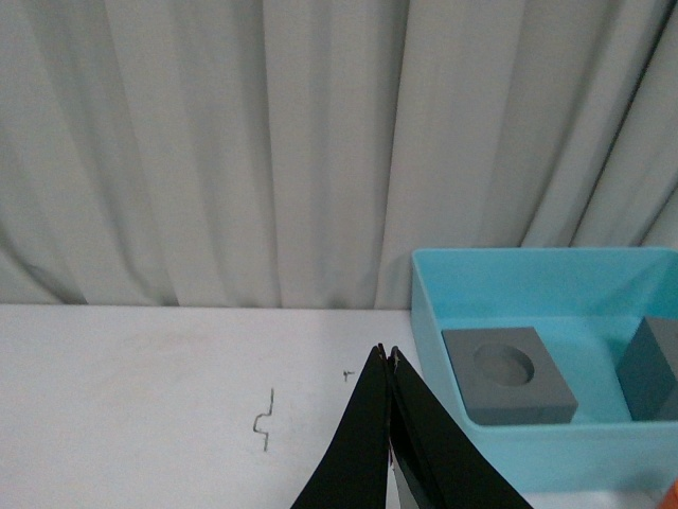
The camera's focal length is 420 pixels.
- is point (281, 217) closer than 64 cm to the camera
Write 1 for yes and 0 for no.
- 1
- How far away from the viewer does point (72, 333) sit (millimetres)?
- roughly 502 mm
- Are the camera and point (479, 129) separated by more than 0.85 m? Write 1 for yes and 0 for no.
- 0
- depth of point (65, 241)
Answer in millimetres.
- roughly 468 mm
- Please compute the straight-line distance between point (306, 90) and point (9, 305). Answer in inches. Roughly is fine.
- roughly 19 in
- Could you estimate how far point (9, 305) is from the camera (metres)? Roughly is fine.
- roughly 0.54 m
